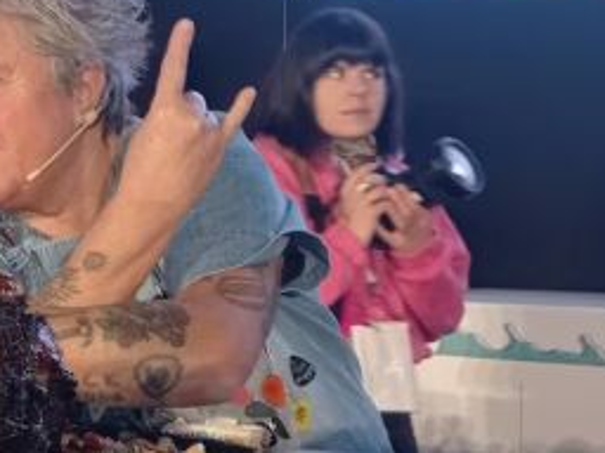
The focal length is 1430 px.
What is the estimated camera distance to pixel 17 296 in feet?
3.85

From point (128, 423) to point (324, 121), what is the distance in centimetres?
167

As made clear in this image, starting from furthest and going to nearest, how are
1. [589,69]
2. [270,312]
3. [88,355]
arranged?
[589,69], [270,312], [88,355]

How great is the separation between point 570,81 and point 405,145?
385 mm

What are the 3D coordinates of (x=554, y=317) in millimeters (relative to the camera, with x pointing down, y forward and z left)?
(176, 2913, -483)

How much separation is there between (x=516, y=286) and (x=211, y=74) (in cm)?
87

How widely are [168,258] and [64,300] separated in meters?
0.17

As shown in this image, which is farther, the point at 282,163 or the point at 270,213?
the point at 282,163

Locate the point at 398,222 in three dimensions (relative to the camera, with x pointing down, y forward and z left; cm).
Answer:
(-1, 333, -21)

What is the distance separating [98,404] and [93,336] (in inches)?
3.9

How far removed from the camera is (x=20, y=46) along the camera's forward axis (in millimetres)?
2263

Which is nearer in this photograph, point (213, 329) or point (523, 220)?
point (213, 329)

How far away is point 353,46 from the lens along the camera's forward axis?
330 cm

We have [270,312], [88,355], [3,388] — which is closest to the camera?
[3,388]

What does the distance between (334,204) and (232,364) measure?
5.37 ft

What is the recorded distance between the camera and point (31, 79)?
2.27m

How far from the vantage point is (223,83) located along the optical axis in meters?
3.48

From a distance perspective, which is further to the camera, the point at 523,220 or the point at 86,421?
the point at 523,220

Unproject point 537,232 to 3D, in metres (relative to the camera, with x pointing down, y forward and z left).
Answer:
(0.01, 3.29, -0.51)

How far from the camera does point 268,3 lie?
11.3 feet

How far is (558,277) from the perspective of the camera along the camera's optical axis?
3.29 meters

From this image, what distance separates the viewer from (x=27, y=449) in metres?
1.13

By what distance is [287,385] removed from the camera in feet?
6.89
